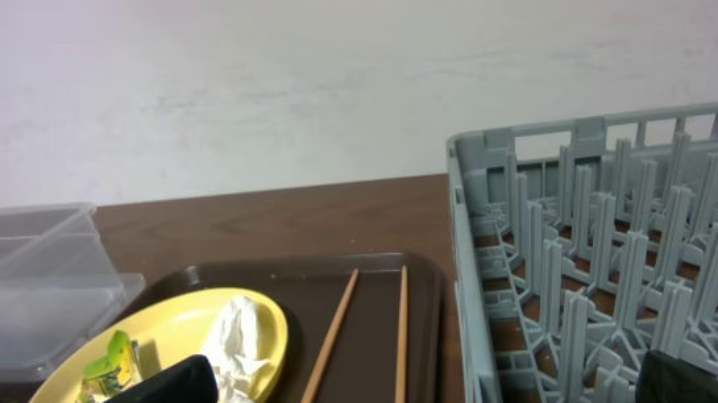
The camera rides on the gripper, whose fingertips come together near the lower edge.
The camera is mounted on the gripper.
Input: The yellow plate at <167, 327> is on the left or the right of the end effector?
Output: Pretty sure it's left.
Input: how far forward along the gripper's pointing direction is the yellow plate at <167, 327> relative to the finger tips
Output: 0.23 metres.
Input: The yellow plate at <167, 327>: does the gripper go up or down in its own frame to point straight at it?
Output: Move down.
